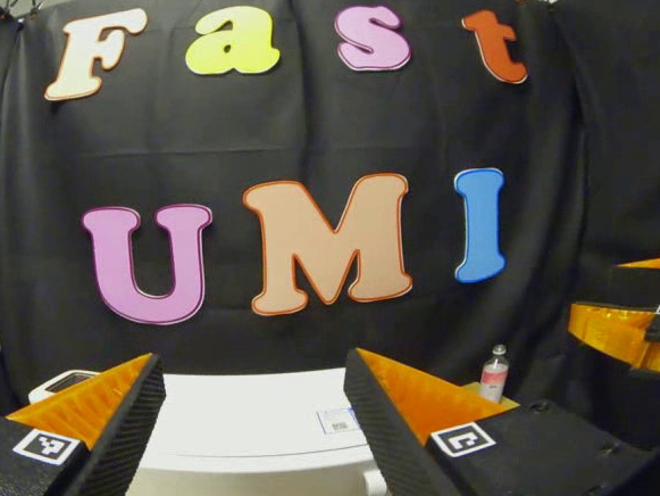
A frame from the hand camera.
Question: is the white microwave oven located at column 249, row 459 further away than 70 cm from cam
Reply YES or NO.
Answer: NO

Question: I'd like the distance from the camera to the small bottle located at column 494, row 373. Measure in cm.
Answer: Around 67.8 cm

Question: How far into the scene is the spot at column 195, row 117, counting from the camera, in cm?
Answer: Around 67.8 cm

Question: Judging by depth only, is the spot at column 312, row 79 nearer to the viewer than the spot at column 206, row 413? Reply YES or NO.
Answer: NO

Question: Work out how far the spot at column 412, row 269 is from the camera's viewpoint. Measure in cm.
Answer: Around 77.1 cm

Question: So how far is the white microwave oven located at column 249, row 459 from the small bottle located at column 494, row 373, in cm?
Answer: Around 56.5 cm

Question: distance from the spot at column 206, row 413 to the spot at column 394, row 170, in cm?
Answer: Around 62.2 cm

